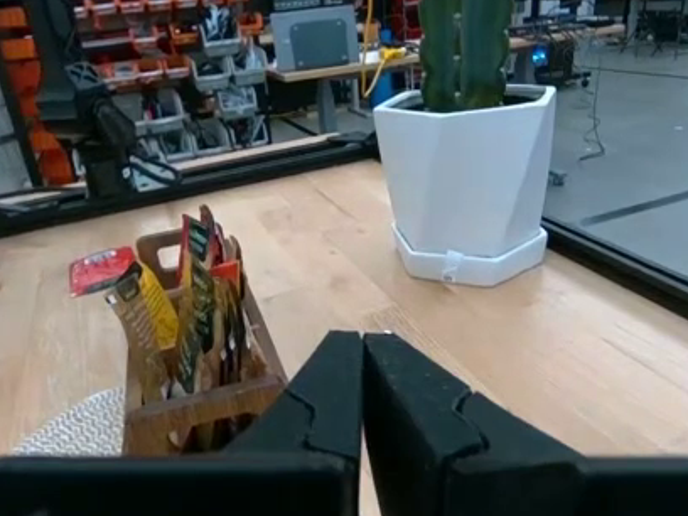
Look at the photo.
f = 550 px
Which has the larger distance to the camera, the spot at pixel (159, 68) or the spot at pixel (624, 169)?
The spot at pixel (624, 169)

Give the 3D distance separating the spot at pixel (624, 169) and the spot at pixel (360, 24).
Around 1.8 meters

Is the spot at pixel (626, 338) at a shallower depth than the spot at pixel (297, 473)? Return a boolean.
False

